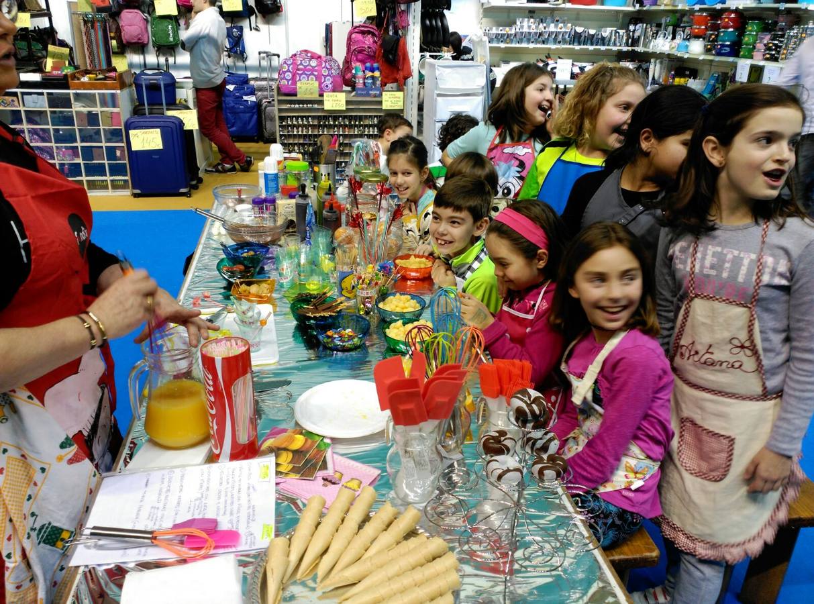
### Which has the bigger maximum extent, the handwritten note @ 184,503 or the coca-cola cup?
the handwritten note

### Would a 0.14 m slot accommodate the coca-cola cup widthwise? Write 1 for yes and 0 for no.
1

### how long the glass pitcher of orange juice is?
0.19 m

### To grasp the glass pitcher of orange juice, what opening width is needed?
0.12 m

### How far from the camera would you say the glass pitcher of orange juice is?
1.32 m

